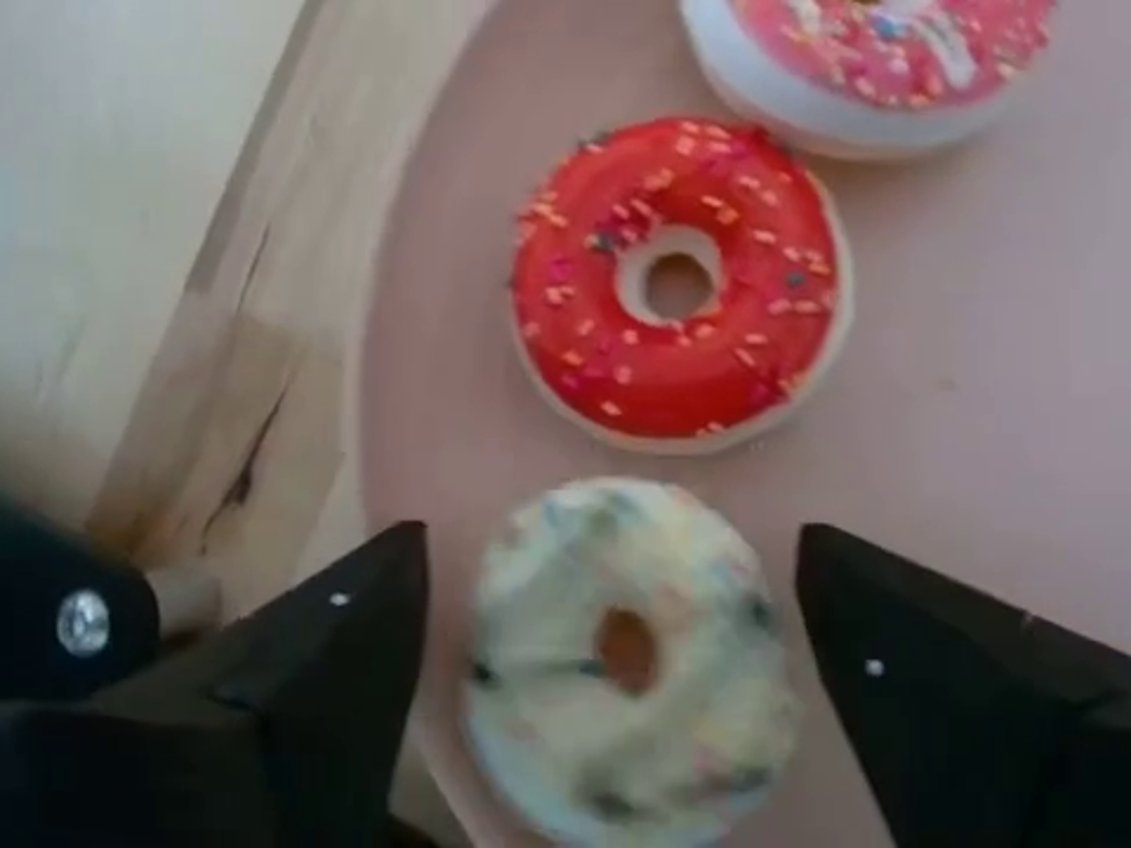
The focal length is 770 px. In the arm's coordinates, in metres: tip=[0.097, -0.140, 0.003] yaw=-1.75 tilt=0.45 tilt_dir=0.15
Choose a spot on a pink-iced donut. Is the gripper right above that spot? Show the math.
Pink-iced donut: at (877, 57)
Where the gripper would land: (619, 565)
Offset right in the image ≈ 0.036 m
Offset up in the image ≈ 0.067 m
Image right, in the arm's axes = (cos(yaw), sin(yaw)) = (cos(-1.75), sin(-1.75)) = (-0.178, -0.984)
Image up, in the arm's axes = (-sin(yaw), cos(yaw)) = (0.984, -0.178)
Move = offset right × image right + offset up × image up = 0.036 × (-0.178, -0.984) + 0.067 × (0.984, -0.178) = (0.060, -0.047) m
Goal = tip + move = (0.097, -0.140) + (0.060, -0.047) = (0.157, -0.187) m
Length of the move = √(0.060² + (-0.047)²) = 0.076 m
Lined up (within 0.02 m)? 0.076 ≥ 0.02, so no
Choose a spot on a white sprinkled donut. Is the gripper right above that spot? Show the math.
White sprinkled donut: at (625, 660)
Where the gripper would land: (619, 565)
Offset right in the image ≈ 0.001 m
Offset up in the image ≈ -0.011 m
Image right, in the arm's axes = (cos(yaw), sin(yaw)) = (cos(-1.75), sin(-1.75)) = (-0.178, -0.984)
Image up, in the arm's axes = (-sin(yaw), cos(yaw)) = (0.984, -0.178)
Move = offset right × image right + offset up × image up = 0.001 × (-0.178, -0.984) + (-0.011) × (0.984, -0.178) = (-0.011, 0.001) m
Goal = tip + move = (0.097, -0.140) + (-0.011, 0.001) = (0.086, -0.139) m
Length of the move = √((-0.011)² + 0.001²) = 0.011 m
Lined up (within 0.02 m)? 0.011 < 0.02, so yes
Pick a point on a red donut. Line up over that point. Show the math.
Red donut: at (682, 279)
Where the gripper would land: (619, 565)
Offset right in the image ≈ 0.010 m
Offset up in the image ≈ 0.040 m
Image right, in the arm's axes = (cos(yaw), sin(yaw)) = (cos(-1.75), sin(-1.75)) = (-0.178, -0.984)
Image up, in the arm's axes = (-sin(yaw), cos(yaw)) = (0.984, -0.178)
Move = offset right × image right + offset up × image up = 0.010 × (-0.178, -0.984) + 0.040 × (0.984, -0.178) = (0.038, -0.017) m
Goal = tip + move = (0.097, -0.140) + (0.038, -0.017) = (0.135, -0.157) m
Length of the move = √(0.038² + (-0.017)²) = 0.042 m
Already lined up (within 0.02 m)? 0.042 ≥ 0.02, so no
